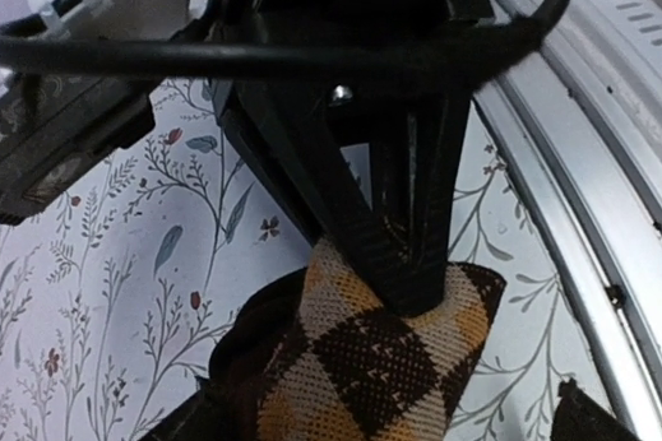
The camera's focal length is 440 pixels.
Can you tell how far the brown-and-tan argyle roll is from the camera? No need to be exact. Reply in plain English.
Depth: 89 millimetres.

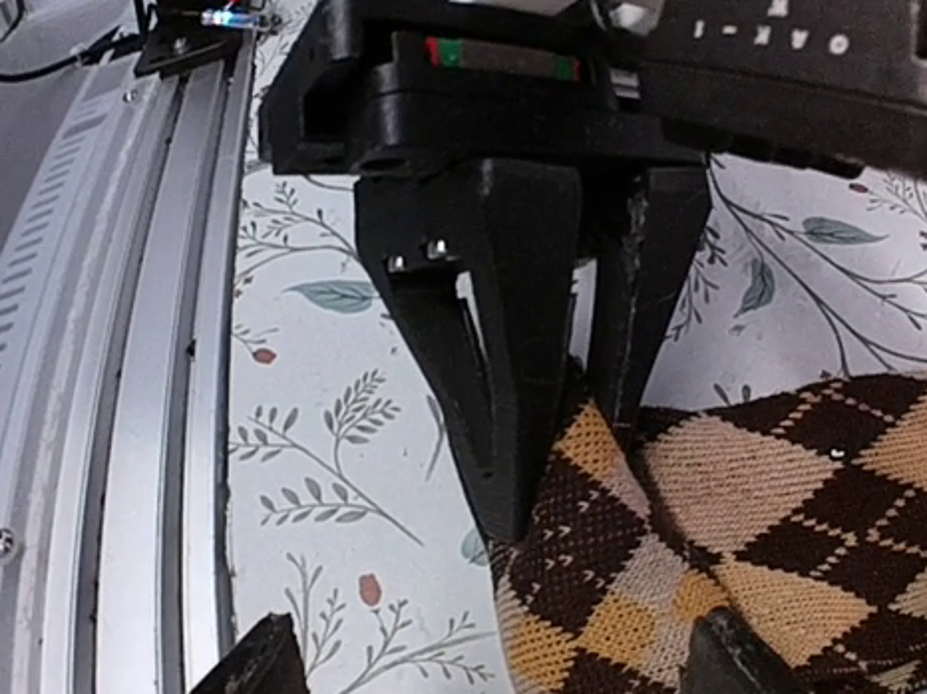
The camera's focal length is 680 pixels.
Can you tell how far the sock seen at (892, 523) is from the camera? No need to be exact. Reply in plain English.
Depth: 131 millimetres.

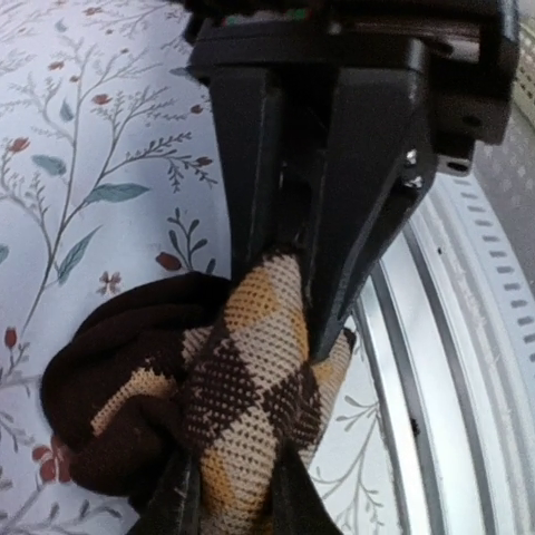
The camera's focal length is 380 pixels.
Can you tell how far the brown-and-tan argyle roll is from the camera? No need to be exact. Reply in plain English.
Depth: 81 millimetres.

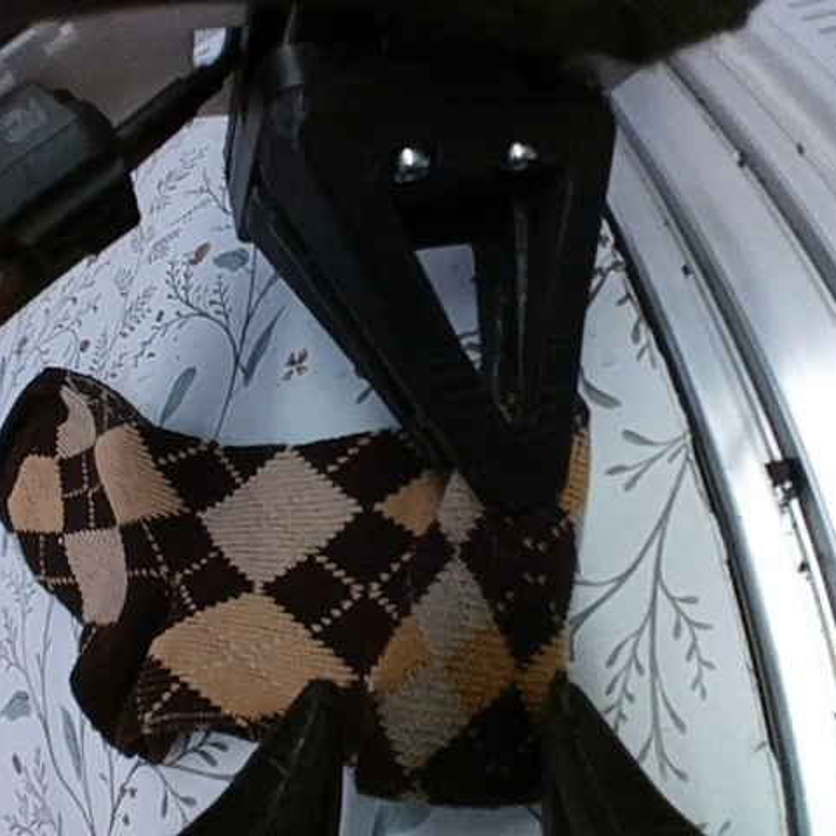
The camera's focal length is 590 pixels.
Can you tell how far the sock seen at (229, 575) is from the camera? No need to be exact. Reply in plain English.
Depth: 141 millimetres.

